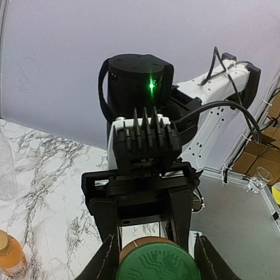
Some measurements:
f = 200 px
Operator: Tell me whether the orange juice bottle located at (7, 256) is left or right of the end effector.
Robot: left
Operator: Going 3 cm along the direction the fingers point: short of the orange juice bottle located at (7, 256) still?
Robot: yes
